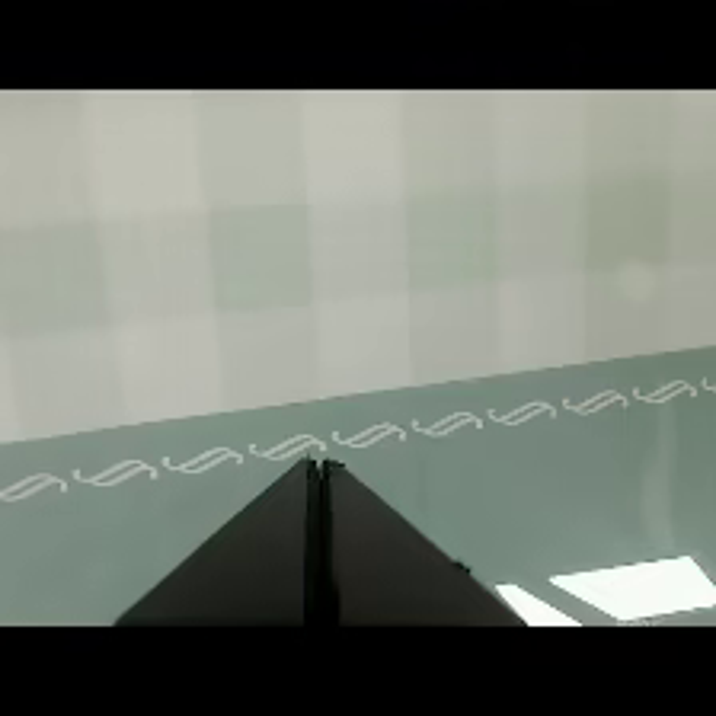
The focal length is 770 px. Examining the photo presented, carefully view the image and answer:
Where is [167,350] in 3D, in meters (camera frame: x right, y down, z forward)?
(-0.065, -0.008, 0.299)

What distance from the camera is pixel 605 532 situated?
1.179ft

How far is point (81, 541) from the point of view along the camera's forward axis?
310 mm

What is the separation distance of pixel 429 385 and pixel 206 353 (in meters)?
0.10

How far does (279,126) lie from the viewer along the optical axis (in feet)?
0.94

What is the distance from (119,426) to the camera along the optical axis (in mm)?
303

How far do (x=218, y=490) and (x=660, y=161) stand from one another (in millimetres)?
229

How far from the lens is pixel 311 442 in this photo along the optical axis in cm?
32.0

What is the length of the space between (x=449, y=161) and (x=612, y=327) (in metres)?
0.10

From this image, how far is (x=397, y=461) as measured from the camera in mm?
330

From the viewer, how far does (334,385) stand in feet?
1.04

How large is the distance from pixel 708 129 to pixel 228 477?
9.72 inches

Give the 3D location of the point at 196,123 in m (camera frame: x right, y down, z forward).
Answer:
(-0.050, -0.090, 0.280)

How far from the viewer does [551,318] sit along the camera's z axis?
32.9cm

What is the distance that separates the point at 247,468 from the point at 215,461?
0.01m

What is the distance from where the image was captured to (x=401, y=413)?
326mm

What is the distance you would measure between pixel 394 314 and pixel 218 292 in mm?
72

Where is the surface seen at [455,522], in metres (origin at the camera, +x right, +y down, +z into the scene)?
(0.054, 0.068, 0.342)
